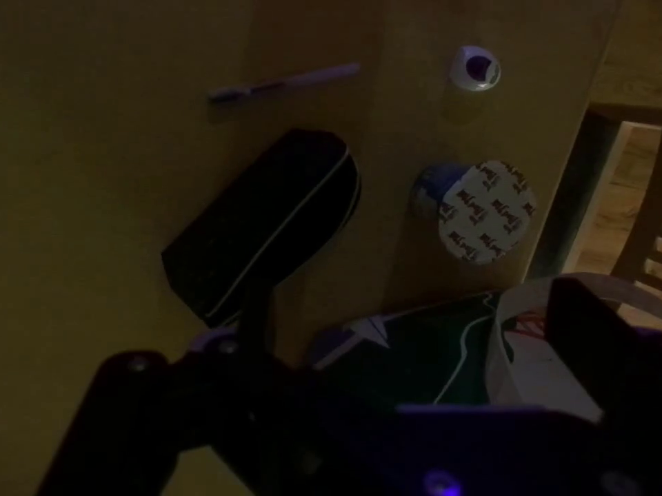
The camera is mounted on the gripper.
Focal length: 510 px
**how far away is the toothbrush near column 285, row 83 from the camera in this shot
(in inches)**
about 18.0 inches

**how far away is the patterned white lid near column 487, row 212 from the camera in this shot
(in inches)**
about 18.2 inches

**how far away is the dark blue toiletry bag near column 261, row 220 from the camera in this shot
(in inches)**
about 15.2 inches

**how far away is the spot at pixel column 537, row 388 from the camera in this shot
(in inches)**
about 17.6 inches

**how far away is the spot at pixel column 114, row 215 from the camera in this shot
(in inches)**
about 17.7 inches

**how far away is the spot at pixel column 159, row 251 from the camera in this shot
(in inches)**
about 18.6 inches

